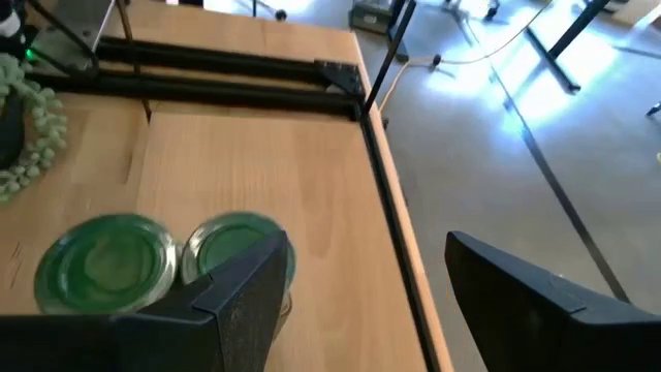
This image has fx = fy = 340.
In cm, how far is the green-capped spice jar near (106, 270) from the fingertips along x, y and z, given camera axes x right, y down, z forward? Positive values mean it lies in that axis's positive direction from the fingertips.
Answer:
(-9.1, 1.1, 0.7)
